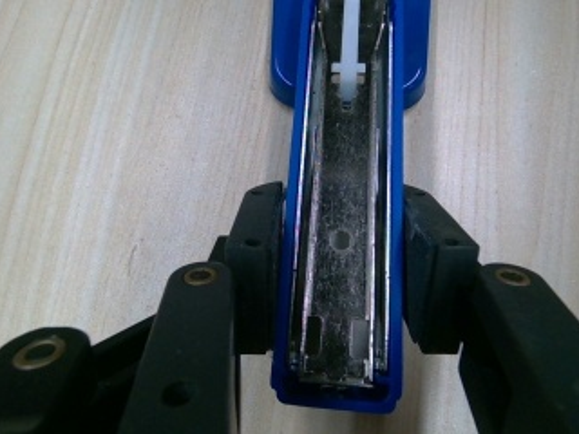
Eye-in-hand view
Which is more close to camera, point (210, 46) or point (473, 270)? point (473, 270)
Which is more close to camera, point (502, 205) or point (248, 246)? point (248, 246)
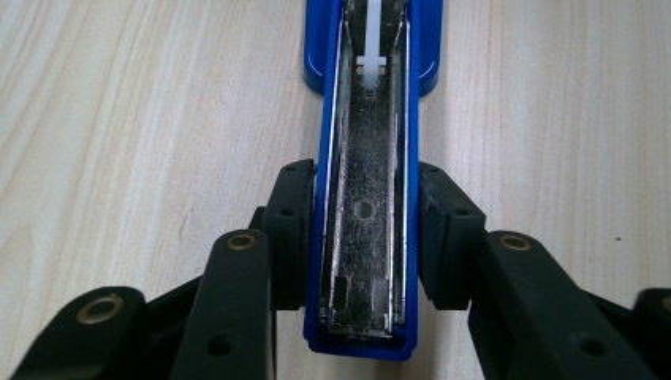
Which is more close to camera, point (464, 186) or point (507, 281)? point (507, 281)
